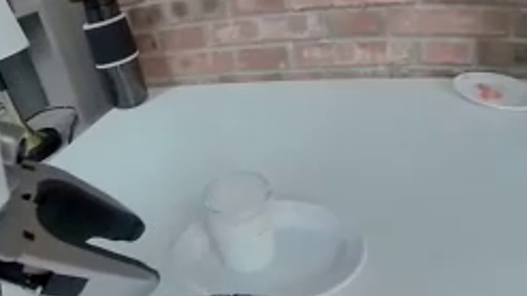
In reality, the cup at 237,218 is 5.7 cm wide.
